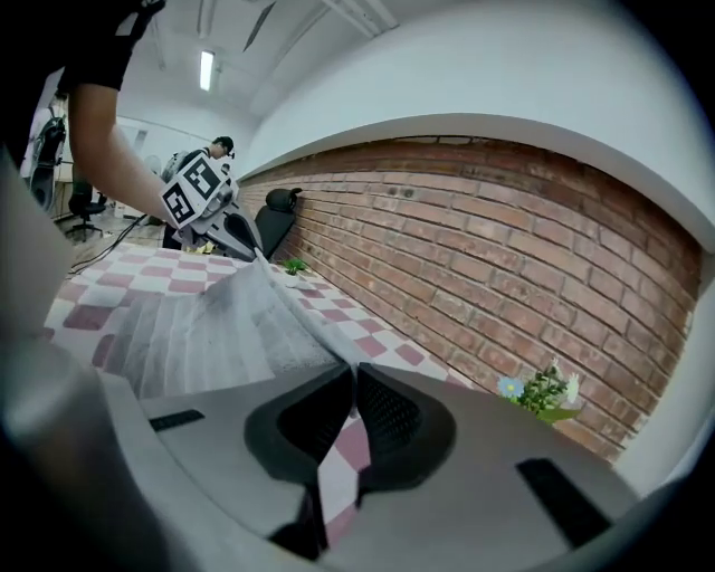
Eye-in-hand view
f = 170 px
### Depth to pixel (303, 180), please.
The camera is 41.7 inches from pixel (303, 180).

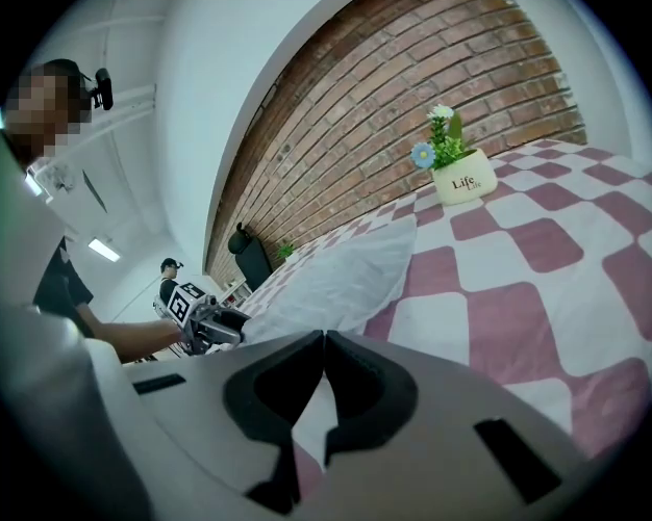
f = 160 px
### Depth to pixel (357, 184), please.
The camera is 22.6 inches from pixel (357, 184).

